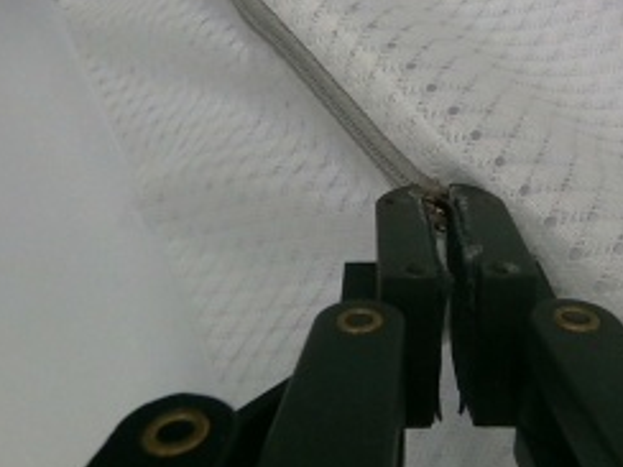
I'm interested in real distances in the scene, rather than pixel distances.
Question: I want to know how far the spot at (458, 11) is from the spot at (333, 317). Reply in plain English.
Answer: ~0.124 m

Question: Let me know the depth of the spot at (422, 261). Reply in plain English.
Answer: 0.077 m, roughly.

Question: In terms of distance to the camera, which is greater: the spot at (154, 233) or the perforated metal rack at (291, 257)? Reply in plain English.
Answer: I can't tell, because I don't see any perforated metal rack.

